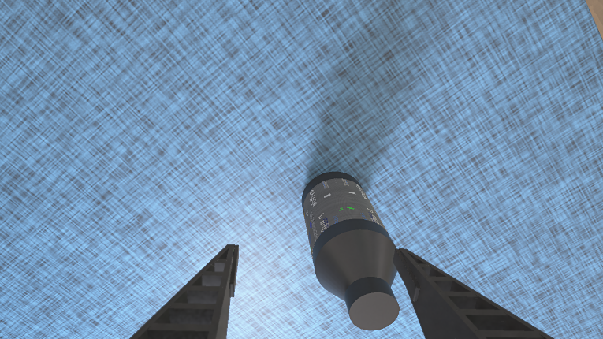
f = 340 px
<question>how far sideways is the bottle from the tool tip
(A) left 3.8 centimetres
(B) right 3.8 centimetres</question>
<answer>B</answer>
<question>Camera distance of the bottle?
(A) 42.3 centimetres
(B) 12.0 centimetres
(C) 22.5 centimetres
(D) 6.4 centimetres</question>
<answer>C</answer>
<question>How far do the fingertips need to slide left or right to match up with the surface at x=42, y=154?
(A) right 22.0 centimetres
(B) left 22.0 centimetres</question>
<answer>B</answer>
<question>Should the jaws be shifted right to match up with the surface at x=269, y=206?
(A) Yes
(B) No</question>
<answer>B</answer>
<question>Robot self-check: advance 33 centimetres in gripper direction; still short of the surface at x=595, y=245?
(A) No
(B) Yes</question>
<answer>A</answer>
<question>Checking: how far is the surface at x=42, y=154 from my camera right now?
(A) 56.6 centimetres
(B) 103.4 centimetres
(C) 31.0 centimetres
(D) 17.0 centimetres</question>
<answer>C</answer>
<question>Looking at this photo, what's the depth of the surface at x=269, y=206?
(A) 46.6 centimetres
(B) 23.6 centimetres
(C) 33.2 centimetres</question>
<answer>C</answer>
